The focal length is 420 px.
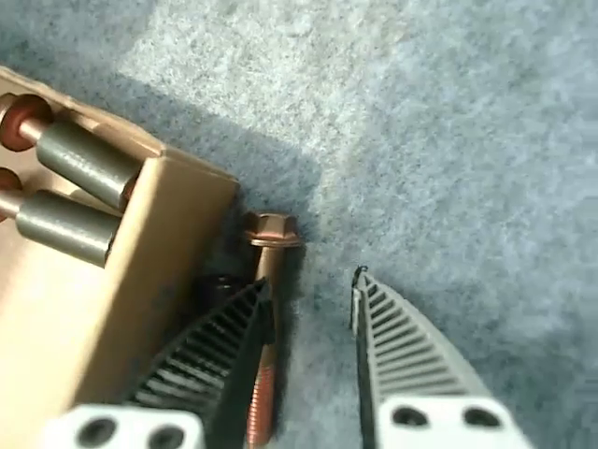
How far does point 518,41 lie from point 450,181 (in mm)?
45

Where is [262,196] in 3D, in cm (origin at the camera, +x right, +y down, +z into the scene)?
(-1.2, -0.9, 14.0)

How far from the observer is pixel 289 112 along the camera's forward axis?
13.8 centimetres

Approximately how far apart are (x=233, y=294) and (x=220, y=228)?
0.025 m

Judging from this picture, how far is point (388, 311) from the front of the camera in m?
0.110

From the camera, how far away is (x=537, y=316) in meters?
0.124

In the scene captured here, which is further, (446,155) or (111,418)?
(446,155)

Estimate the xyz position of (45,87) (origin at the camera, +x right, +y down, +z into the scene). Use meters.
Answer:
(-0.059, -0.032, 0.099)

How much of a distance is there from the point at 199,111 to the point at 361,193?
61 mm

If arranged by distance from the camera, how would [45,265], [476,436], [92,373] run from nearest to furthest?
[476,436] < [92,373] < [45,265]

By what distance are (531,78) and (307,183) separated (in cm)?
7.3

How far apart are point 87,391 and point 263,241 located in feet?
0.189

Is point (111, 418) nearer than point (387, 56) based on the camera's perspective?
Yes

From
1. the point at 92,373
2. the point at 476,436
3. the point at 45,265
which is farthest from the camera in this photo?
the point at 45,265

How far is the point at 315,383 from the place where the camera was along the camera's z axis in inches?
5.36

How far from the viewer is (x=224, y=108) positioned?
0.465 ft

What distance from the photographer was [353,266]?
0.439 feet

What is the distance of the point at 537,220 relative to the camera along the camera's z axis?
12.4 centimetres

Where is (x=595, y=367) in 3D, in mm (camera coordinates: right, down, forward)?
(85, 41, 121)

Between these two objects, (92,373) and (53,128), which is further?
(53,128)

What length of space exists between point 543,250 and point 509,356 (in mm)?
33

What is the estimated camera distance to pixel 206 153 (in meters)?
0.143

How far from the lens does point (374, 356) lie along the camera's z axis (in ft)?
0.316
